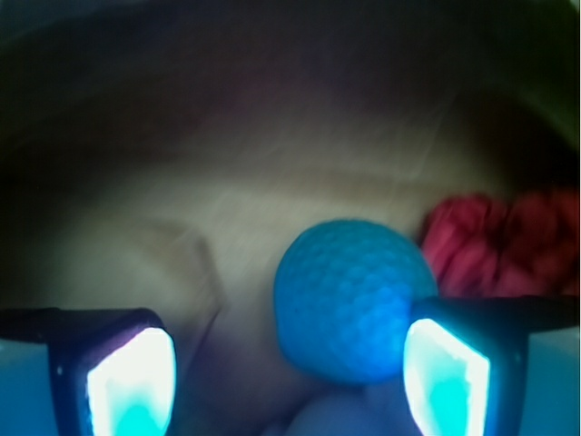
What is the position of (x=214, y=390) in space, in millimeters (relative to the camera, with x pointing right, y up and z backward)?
(-20, -54, -95)

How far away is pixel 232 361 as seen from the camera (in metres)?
0.097

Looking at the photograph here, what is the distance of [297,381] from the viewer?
3.69 inches

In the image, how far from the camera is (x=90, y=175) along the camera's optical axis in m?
0.108

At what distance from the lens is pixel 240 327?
3.91 inches

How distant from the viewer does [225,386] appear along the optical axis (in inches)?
3.74

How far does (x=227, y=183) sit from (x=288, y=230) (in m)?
0.028

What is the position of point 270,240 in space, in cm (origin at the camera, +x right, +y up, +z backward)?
(-0.2, -0.6, -10.6)

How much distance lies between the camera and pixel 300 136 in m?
0.112

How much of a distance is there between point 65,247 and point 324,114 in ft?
0.346

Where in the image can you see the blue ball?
(349, 301)

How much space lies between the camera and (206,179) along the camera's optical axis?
10.9cm

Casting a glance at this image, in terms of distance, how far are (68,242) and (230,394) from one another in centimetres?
7.6

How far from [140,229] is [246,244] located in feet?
0.125

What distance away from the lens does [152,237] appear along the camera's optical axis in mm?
105

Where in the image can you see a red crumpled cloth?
(508,246)
